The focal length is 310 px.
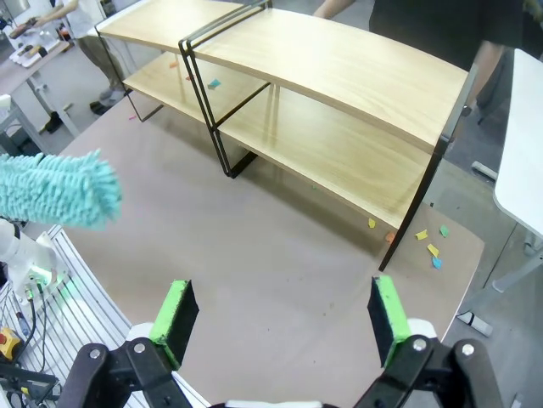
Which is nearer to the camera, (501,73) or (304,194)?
(304,194)

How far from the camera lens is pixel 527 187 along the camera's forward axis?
2.019ft

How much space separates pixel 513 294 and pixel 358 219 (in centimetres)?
133.3

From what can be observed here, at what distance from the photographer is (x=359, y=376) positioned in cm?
46.5

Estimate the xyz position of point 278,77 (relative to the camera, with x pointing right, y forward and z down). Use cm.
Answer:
(0.8, 36.5, -16.8)

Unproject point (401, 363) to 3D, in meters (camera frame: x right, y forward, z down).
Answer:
(0.038, 0.077, 0.046)

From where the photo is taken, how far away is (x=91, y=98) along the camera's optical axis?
2.636 m

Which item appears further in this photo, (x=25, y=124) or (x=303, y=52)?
(x=25, y=124)

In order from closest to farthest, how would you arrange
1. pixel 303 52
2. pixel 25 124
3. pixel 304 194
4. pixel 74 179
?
pixel 74 179, pixel 303 52, pixel 304 194, pixel 25 124

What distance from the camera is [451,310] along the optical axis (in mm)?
499

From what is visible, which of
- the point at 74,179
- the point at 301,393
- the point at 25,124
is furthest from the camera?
the point at 25,124

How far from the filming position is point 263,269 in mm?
597

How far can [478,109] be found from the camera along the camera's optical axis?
185.5 cm

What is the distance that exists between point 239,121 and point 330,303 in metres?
0.395

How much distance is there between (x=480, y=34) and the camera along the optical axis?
1.724 feet

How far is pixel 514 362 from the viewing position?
1038mm

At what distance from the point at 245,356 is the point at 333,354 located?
158 millimetres

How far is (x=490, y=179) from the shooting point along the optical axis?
1.631 metres

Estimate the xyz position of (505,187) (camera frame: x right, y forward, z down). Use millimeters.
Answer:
(602, 626, -58)

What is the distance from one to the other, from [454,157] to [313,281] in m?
1.704

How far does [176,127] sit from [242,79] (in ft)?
0.936

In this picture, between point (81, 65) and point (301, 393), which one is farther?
point (81, 65)

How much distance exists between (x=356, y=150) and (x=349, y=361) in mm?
377
